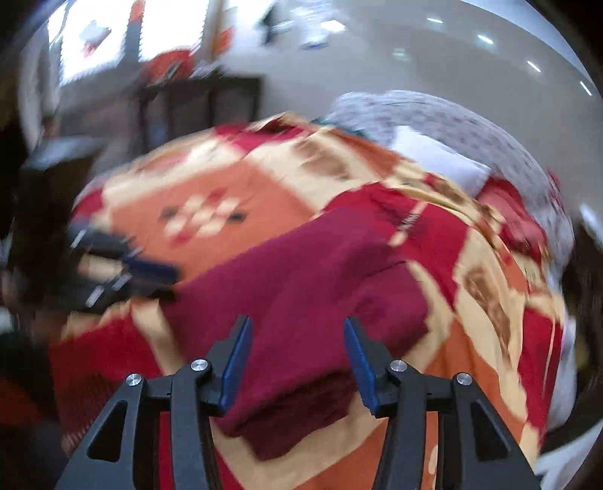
Depth estimate for the blanket seen at x=490, y=287, please.
34.1 cm.

